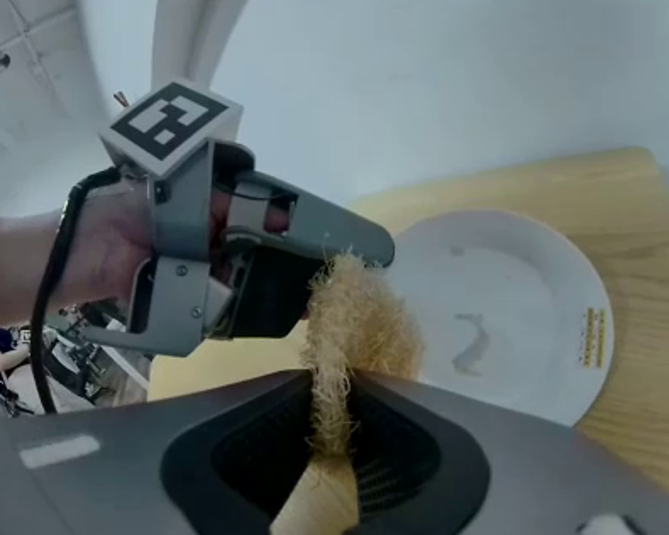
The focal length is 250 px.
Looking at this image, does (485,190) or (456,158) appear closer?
(485,190)

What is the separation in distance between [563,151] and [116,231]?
494mm

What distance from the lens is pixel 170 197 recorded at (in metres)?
0.114

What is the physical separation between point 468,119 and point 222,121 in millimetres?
382

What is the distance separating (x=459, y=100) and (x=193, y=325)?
445 millimetres

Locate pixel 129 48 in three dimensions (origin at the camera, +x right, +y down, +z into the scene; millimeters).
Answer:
(-807, -836, 624)

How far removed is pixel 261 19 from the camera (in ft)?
1.393

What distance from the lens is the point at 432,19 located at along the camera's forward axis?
261 mm

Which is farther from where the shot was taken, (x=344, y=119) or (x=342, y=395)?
(x=344, y=119)

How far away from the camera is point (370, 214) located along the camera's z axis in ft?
1.609

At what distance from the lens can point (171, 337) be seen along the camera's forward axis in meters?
0.116

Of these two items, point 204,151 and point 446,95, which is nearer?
point 204,151

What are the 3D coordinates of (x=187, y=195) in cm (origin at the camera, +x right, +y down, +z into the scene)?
(-7.5, -3.6, 11.6)

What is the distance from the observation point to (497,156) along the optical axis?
347 millimetres

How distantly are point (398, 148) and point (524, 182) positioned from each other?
10.01 inches

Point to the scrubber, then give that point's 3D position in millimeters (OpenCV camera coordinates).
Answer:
[351, 322], at (7, 24, 112)

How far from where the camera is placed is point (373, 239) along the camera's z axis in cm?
15.5

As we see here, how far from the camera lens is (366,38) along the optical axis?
34.2 cm

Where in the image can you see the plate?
(507, 315)
